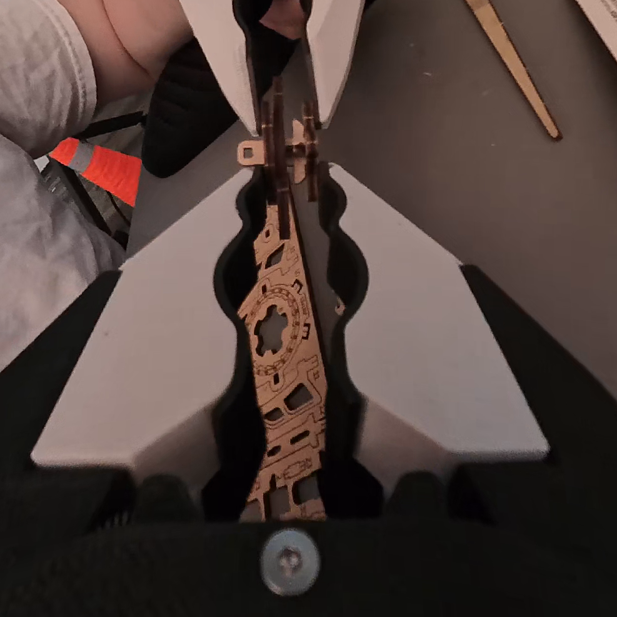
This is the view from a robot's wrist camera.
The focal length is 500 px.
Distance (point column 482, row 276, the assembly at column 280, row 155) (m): 0.07
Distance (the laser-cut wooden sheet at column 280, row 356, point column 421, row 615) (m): 0.17
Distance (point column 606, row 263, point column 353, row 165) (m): 0.12
